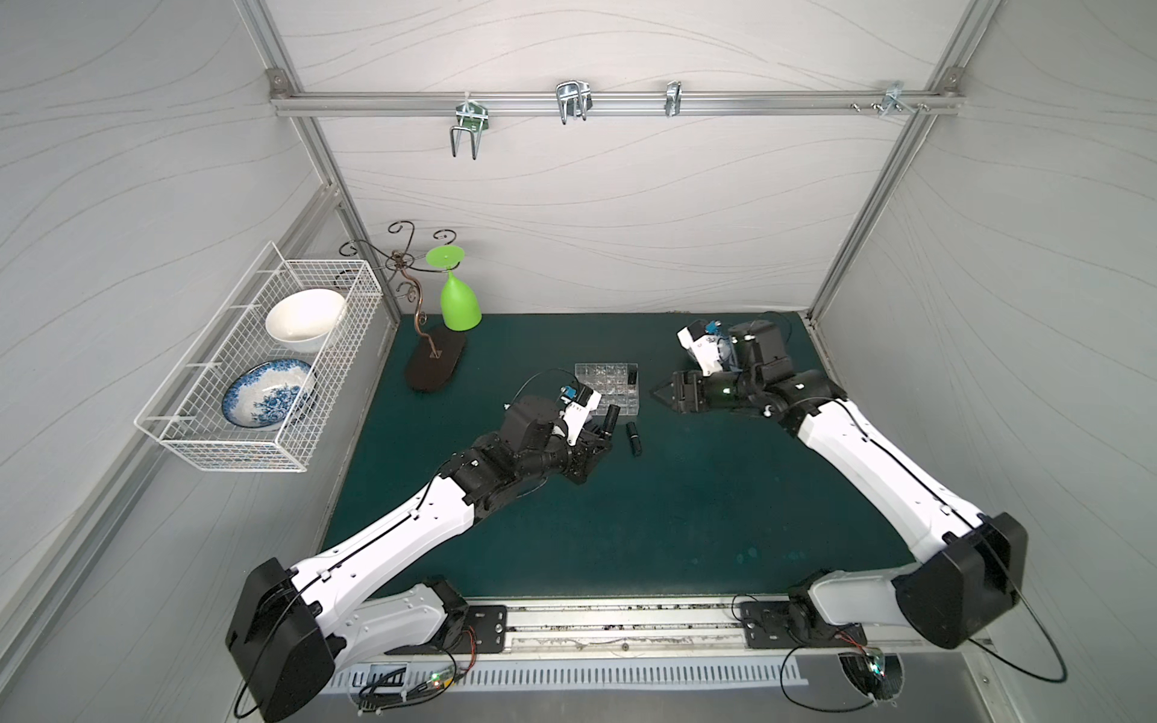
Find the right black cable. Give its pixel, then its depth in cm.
(749, 595), 74.6 cm
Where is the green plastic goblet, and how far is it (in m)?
(461, 311), 0.944 m
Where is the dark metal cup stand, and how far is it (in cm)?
(431, 367), 110.1 cm
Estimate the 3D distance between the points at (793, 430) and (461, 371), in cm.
82.2
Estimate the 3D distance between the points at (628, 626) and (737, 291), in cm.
85.7
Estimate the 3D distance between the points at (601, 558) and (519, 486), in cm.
34.7
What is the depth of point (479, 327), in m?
0.976
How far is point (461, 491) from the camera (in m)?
0.525
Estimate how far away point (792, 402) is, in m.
0.545
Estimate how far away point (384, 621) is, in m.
0.533
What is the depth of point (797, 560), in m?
0.826
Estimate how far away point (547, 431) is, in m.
0.594
